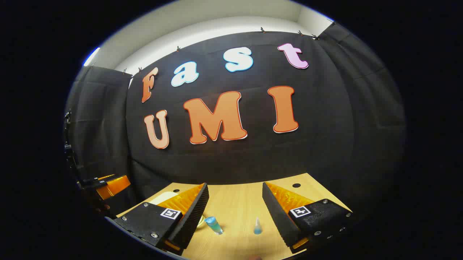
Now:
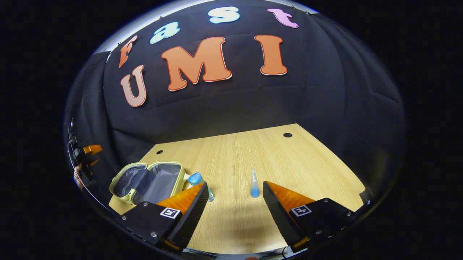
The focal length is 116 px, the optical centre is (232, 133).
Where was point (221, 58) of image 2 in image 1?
[238, 117]
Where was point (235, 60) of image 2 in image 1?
[250, 117]
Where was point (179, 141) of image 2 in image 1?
[195, 185]
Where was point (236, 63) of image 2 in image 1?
[251, 120]
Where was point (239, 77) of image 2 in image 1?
[254, 135]
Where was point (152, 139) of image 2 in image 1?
[170, 178]
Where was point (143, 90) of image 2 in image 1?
[166, 135]
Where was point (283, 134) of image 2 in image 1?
[292, 185]
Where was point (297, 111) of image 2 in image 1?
[306, 162]
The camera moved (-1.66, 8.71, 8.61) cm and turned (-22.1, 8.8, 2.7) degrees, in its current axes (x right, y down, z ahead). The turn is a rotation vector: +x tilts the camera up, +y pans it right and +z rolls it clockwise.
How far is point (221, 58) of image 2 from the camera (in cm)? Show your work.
Same point in image 1: (238, 117)
Lens distortion: too large to triangulate
Depth ≈ 46.5 cm
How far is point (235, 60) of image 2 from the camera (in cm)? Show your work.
Same point in image 1: (250, 117)
Lens distortion: too large to triangulate
Depth ≈ 47.5 cm
